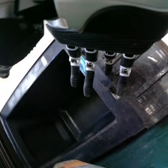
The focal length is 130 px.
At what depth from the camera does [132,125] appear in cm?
19.1

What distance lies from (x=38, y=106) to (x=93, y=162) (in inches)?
9.62

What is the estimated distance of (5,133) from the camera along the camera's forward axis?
1.078 ft

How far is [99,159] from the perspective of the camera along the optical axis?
8.72 inches

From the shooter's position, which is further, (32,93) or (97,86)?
(32,93)

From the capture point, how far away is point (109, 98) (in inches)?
8.23

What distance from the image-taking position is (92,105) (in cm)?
51.7

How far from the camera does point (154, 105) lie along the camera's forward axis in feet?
0.496

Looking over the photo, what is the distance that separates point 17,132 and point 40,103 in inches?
4.94

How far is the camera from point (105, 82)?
0.690ft

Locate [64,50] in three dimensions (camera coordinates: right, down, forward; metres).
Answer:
(-0.041, -0.067, 0.253)

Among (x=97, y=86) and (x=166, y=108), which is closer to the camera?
(x=166, y=108)

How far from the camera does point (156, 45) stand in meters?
0.150

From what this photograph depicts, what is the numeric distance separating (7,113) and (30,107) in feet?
0.259

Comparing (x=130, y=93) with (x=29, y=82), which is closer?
(x=130, y=93)

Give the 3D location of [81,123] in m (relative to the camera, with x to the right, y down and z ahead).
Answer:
(-0.012, 0.169, 0.537)

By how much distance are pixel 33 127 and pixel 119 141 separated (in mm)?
333
